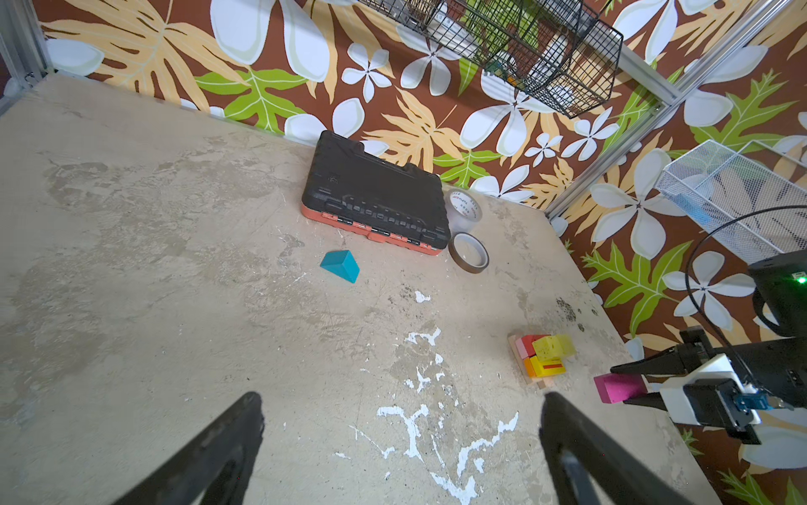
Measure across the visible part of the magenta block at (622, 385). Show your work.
Physical size: about 5.7 cm
Edge pixels: (598, 392), (643, 380)
Apparent size = sqrt((643 - 598)^2 + (392 - 380)^2) = 47 px
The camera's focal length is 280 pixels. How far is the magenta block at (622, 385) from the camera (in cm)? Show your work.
Depth = focal length * physical size / apparent size = 280 * 5.7 / 47 = 34.0 cm
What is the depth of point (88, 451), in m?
0.232
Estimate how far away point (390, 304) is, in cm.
44.5
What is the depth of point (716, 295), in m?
0.599
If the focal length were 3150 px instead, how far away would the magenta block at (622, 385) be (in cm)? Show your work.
Depth = focal length * physical size / apparent size = 3150 * 5.7 / 47 = 382.0 cm
